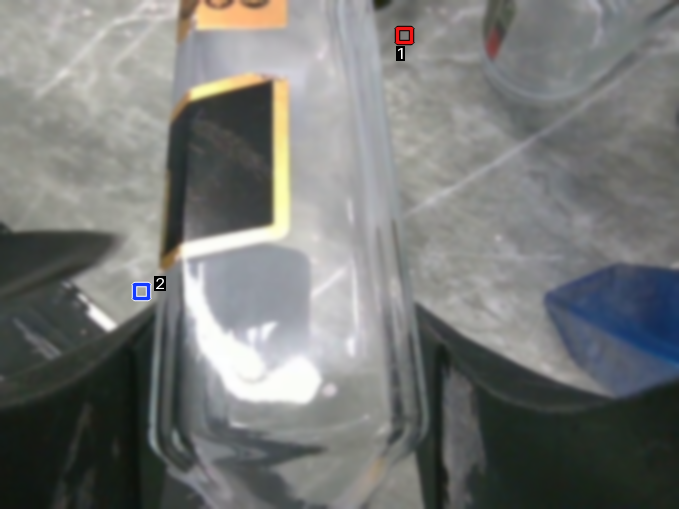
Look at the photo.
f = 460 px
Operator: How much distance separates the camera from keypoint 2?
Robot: approx. 400 millimeters
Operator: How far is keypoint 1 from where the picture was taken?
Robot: approx. 353 millimeters
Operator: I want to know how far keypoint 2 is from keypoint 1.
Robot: approx. 305 millimeters
